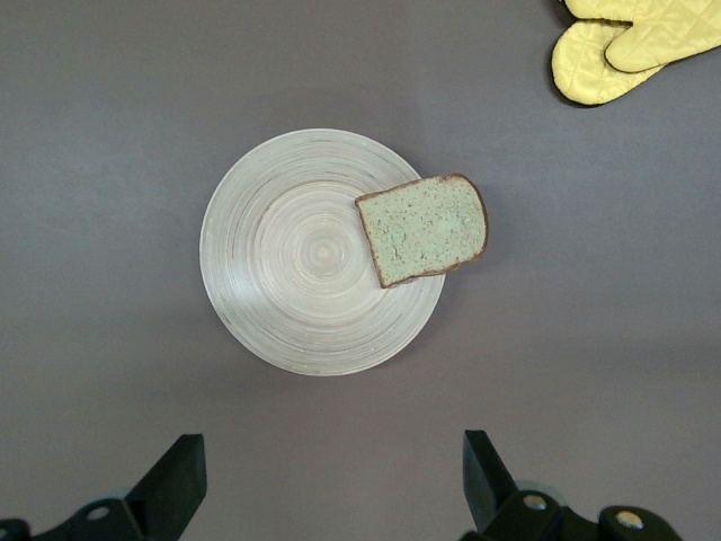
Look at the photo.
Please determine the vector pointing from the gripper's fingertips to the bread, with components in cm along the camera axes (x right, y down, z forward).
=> 8.2, -12.0, 33.7
